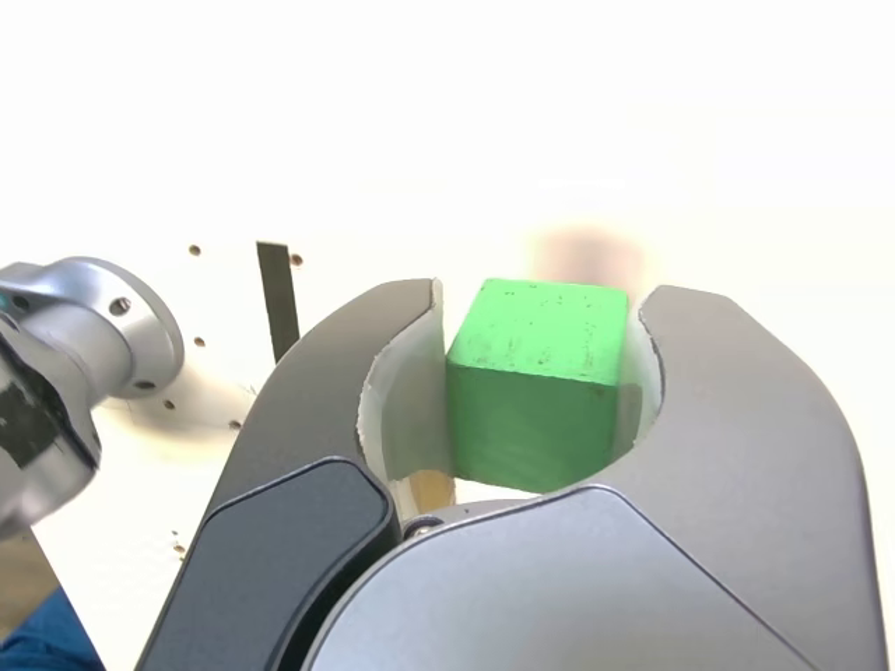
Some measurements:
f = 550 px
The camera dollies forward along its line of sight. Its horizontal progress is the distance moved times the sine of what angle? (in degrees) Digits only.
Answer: 32
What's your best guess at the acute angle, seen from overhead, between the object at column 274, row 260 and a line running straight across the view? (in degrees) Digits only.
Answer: 88
